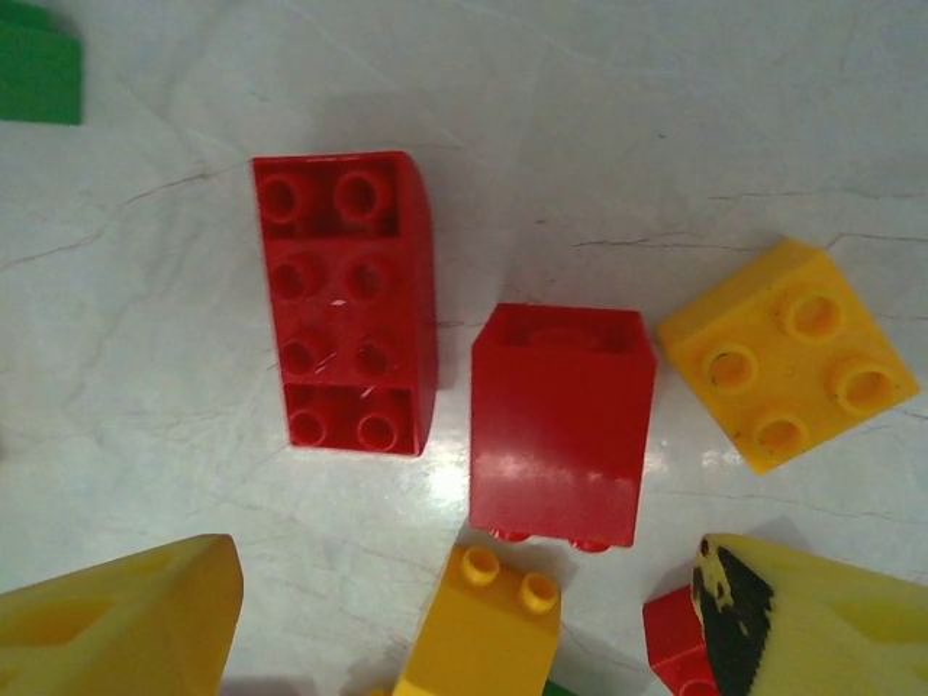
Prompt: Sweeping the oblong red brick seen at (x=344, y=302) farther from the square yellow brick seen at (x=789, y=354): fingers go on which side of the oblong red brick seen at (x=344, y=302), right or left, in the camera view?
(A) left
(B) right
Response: B

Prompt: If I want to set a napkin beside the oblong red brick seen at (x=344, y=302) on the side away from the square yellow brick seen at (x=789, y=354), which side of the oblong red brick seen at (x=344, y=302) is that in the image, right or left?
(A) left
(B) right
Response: A

